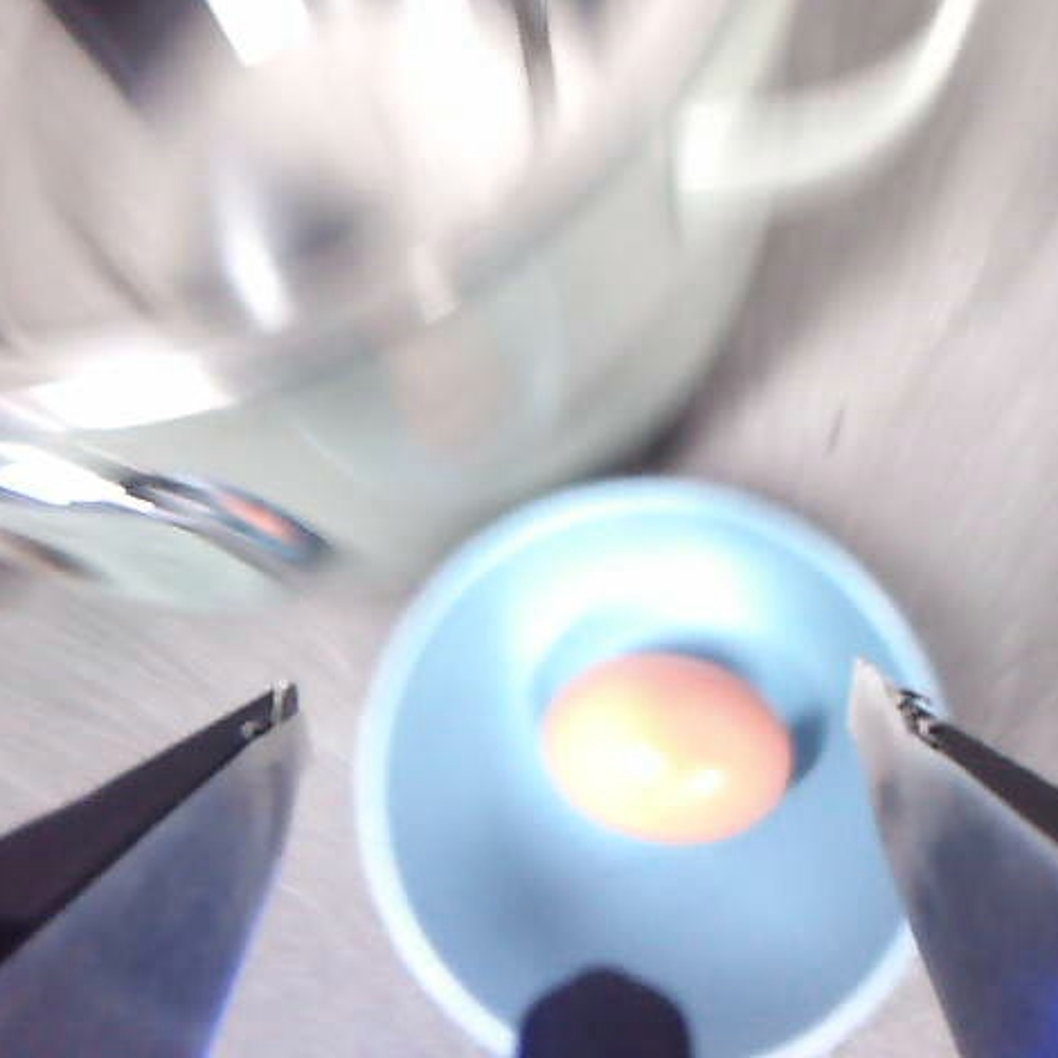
Query: If this photo were printed as a transparency, would the blue plate at (766, 928) appear on the right or left when viewed face-down?
Result: left
Query: Someone directly in front of the camera, looking back at it, wants to face the blue plate at (766, 928). Should they turn right or left?
Result: left
